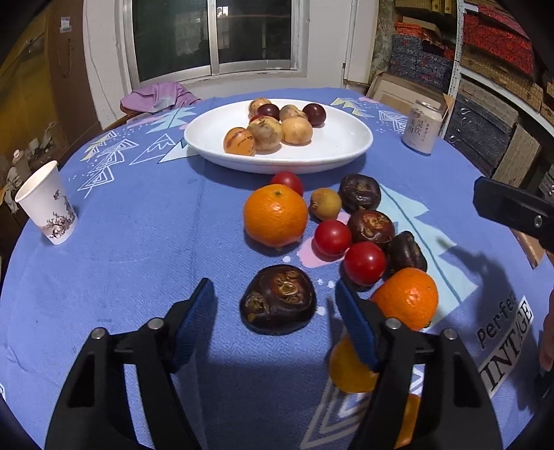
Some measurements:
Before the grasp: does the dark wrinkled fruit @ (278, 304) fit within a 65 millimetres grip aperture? yes
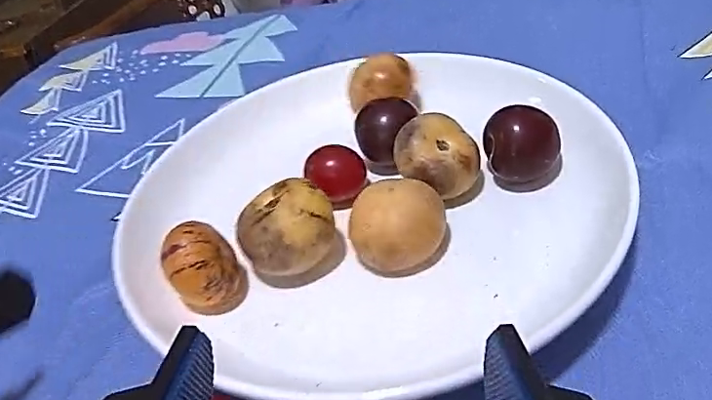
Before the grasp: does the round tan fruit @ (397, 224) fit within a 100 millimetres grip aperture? yes
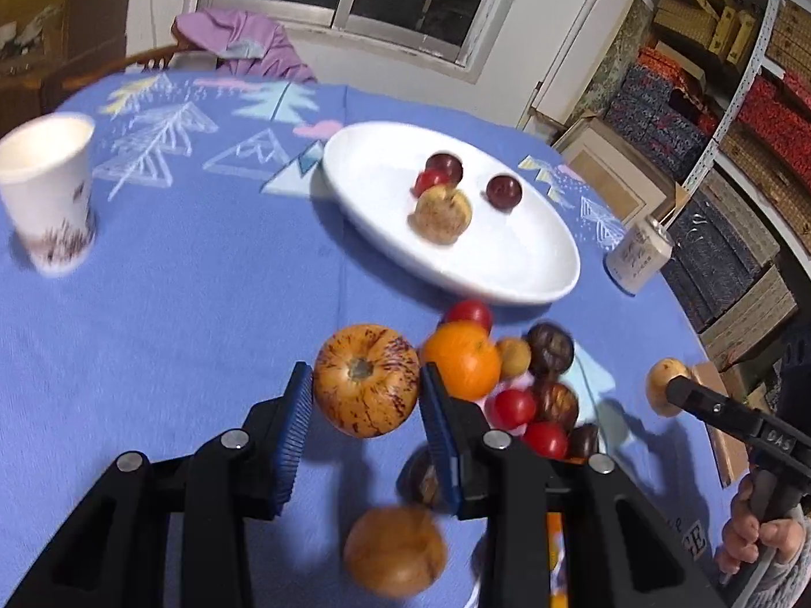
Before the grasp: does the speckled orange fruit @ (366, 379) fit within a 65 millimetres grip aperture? yes
